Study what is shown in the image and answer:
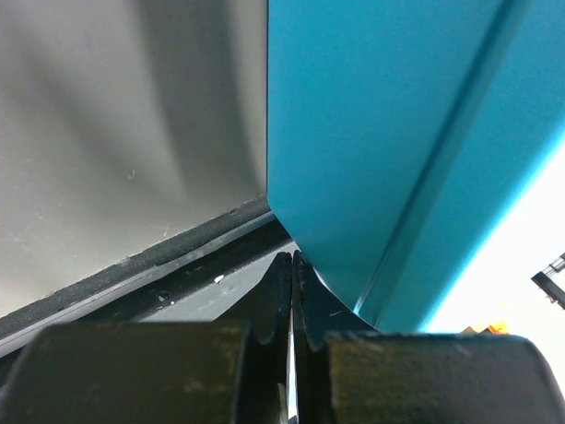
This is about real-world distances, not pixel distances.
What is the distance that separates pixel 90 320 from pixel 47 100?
0.329 feet

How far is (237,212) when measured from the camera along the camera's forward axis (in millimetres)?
159

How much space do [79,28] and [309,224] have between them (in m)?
0.08

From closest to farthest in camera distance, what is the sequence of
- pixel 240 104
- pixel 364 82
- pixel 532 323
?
pixel 364 82, pixel 240 104, pixel 532 323

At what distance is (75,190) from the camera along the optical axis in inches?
3.45

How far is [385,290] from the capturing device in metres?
0.10

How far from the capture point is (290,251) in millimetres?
173

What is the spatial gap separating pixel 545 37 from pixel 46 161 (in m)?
0.09

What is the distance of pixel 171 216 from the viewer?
0.11 metres

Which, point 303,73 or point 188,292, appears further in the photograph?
point 188,292

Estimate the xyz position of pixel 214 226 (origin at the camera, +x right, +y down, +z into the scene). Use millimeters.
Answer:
(-29, 6, 157)

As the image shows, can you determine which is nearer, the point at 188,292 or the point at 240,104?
the point at 240,104

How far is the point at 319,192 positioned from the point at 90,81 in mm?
63

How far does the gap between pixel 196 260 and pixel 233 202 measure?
0.05 m

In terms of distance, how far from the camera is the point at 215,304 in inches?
6.67

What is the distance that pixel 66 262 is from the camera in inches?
4.04

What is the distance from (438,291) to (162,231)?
0.270 ft

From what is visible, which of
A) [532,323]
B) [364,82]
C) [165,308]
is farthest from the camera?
[532,323]

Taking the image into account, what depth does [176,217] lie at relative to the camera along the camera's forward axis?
0.375 ft

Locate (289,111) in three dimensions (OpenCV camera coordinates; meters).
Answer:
(0.002, -0.029, 0.102)

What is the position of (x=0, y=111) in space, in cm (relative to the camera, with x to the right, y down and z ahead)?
(-5.2, -1.9, 6.7)

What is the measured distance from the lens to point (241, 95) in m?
0.09
